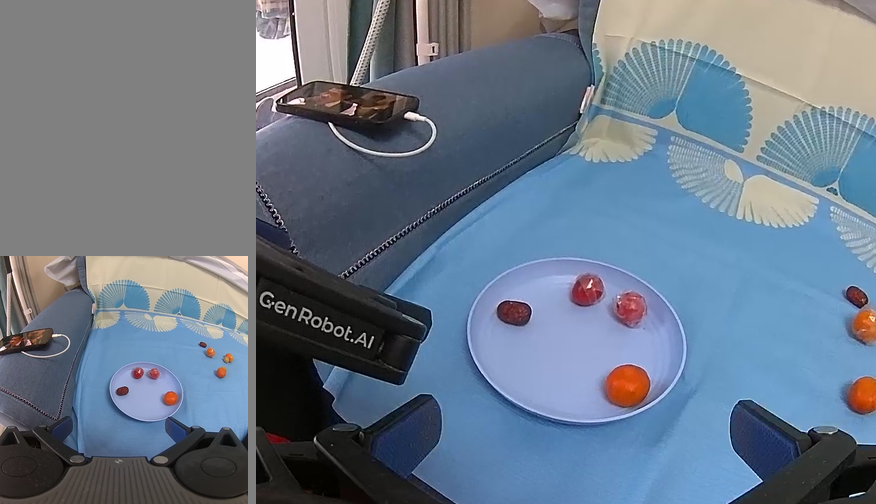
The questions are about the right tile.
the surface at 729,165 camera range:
72.5 cm.
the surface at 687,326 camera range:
44.8 cm.
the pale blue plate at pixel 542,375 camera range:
38.1 cm.
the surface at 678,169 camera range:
72.0 cm.
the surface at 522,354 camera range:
39.7 cm.
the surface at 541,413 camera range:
33.5 cm.
